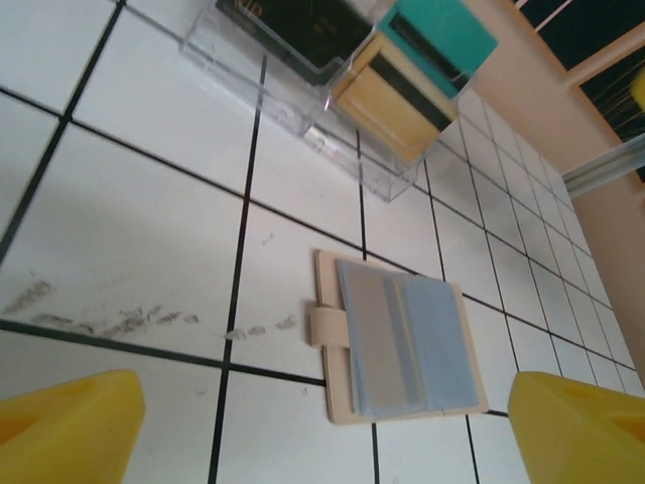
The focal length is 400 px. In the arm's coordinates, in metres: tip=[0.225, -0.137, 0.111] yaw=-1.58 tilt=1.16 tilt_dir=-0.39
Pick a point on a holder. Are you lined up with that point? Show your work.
Holder: at (398, 343)
Spot straight below the gripper: (158, 431)
Offset right in the image ≈ 0.142 m
Offset up in the image ≈ 0.063 m
Image right, in the arm's axes = (cos(yaw), sin(yaw)) = (cos(-1.58), sin(-1.58)) = (-0.009, -1.000)
Image up, in the arm's axes = (-sin(yaw), cos(yaw)) = (1.000, -0.009)
Move = offset right × image right + offset up × image up = 0.142 × (-0.009, -1.000) + 0.063 × (1.000, -0.009) = (0.062, -0.143) m
Target = tip + move = (0.225, -0.137) + (0.062, -0.143) = (0.287, -0.280) m
Length of the move = √(0.062² + (-0.143)²) = 0.156 m
Lined up (within 0.02 m)? 0.156 ≥ 0.02, so no
